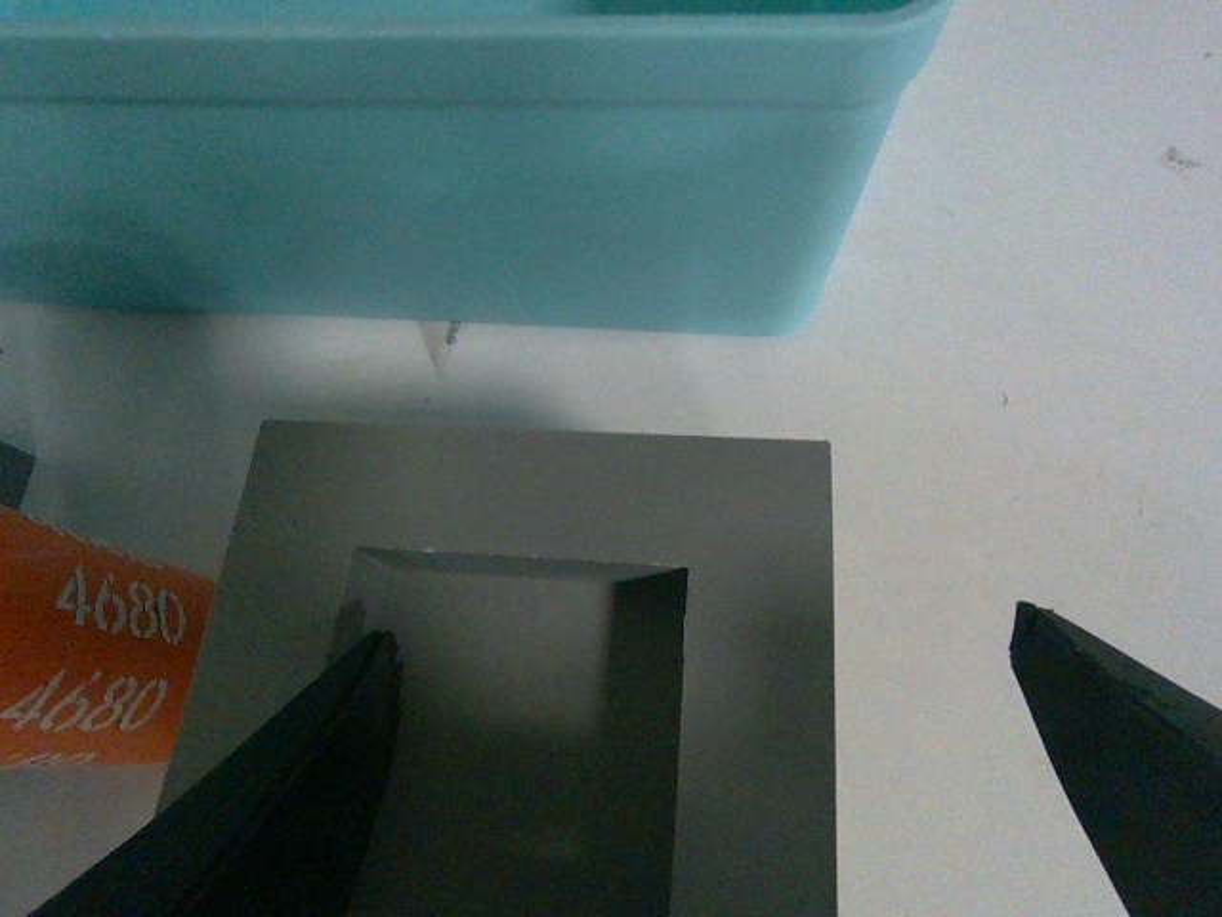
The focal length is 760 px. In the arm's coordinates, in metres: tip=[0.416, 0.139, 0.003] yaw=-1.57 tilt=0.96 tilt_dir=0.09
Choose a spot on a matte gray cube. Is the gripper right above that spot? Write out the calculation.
Matte gray cube: at (749, 532)
Where the gripper would land: (672, 640)
Error right in the picture ≈ 0.011 m
Error up in the picture ≈ 0.015 m
Picture right, in the arm's axes = (cos(yaw), sin(yaw)) = (cos(-1.57), sin(-1.57)) = (0.001, -1.000)
Picture up, in the arm's axes = (-sin(yaw), cos(yaw)) = (1.000, 0.001)
Move = error right × picture right + error up × picture up = 0.011 × (0.001, -1.000) + 0.015 × (1.000, 0.001) = (0.015, -0.011) m
Target = tip + move = (0.416, 0.139) + (0.015, -0.011) = (0.431, 0.128) m
Distance to move = √(0.015² + (-0.011)²) = 0.019 m
Lined up (within 0.02 m)? 0.019 < 0.02, so yes
